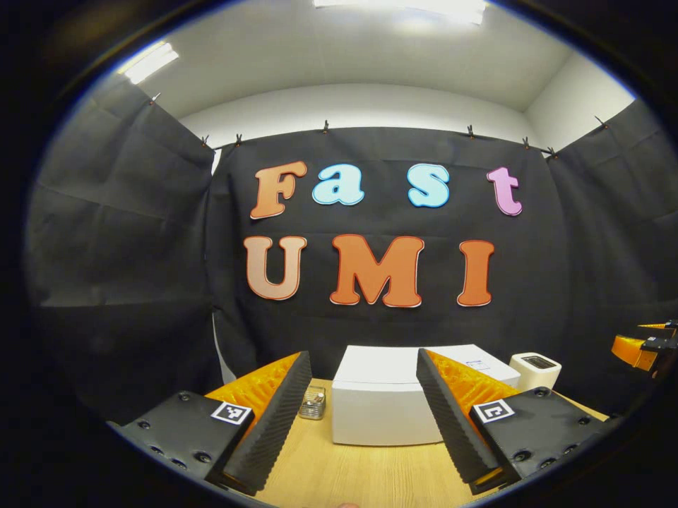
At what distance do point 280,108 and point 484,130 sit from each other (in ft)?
4.26

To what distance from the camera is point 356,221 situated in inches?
36.95

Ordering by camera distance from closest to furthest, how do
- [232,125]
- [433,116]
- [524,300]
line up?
[524,300] < [433,116] < [232,125]

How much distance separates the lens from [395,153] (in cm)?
98.1

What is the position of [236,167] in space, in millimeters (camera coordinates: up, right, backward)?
(553, -590, -1102)

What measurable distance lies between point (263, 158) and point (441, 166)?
916 mm

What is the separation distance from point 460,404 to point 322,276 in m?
0.86

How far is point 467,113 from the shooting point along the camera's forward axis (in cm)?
100.6

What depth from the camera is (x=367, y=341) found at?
845 millimetres

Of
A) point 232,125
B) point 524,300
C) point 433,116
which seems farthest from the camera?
point 232,125

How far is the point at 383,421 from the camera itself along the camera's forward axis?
343 millimetres

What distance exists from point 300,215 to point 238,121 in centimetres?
100.9

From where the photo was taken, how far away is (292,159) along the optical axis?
1.06m

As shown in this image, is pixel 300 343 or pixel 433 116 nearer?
pixel 300 343

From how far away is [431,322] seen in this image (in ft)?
2.66

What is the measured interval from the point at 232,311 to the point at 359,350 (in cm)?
75.8

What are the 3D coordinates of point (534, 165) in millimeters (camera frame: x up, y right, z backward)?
(597, 1106, -832)

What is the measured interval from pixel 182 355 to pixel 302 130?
56.68 inches

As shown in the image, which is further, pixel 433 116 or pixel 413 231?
pixel 433 116

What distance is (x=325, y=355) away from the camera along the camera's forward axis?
0.88 m

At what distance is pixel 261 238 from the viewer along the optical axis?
39.62 inches

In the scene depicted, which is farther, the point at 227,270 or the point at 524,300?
the point at 227,270

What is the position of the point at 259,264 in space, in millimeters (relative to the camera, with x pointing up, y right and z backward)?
(-52, -365, -990)
